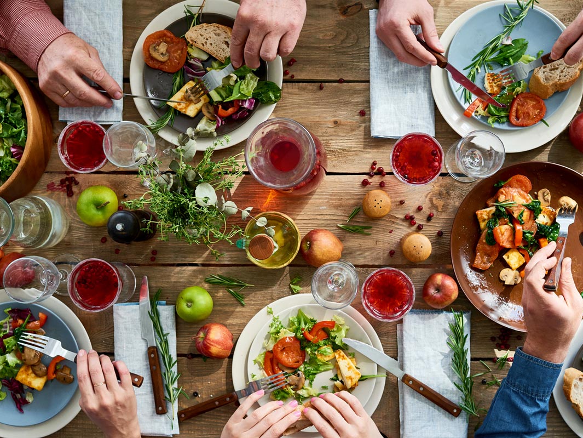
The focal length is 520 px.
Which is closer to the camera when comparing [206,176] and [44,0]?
[206,176]

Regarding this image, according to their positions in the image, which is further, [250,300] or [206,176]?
[250,300]

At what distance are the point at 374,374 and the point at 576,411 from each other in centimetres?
90

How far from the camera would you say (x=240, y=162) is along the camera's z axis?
7.57ft

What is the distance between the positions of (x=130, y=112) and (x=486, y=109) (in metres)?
1.56

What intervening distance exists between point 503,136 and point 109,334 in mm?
1959

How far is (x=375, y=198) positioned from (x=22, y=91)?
59.3 inches

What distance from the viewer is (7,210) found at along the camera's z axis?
213cm

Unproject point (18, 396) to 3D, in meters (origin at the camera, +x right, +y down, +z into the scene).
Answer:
(-1.17, 0.77, 2.34)

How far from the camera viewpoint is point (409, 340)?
2233 millimetres

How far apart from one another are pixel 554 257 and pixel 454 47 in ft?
3.21

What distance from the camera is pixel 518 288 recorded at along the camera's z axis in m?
2.20

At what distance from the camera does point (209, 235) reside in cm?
233

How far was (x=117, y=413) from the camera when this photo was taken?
85.2 inches

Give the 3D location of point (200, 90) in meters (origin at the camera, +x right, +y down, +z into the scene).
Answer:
(-0.38, -0.54, 2.21)

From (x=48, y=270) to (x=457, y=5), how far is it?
211cm

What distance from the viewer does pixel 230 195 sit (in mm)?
2315

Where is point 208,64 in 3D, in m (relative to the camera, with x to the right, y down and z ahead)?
(-0.35, -0.66, 2.25)

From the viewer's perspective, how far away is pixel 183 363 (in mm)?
2357

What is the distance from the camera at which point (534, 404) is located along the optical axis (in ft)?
6.49

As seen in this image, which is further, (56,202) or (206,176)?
(56,202)
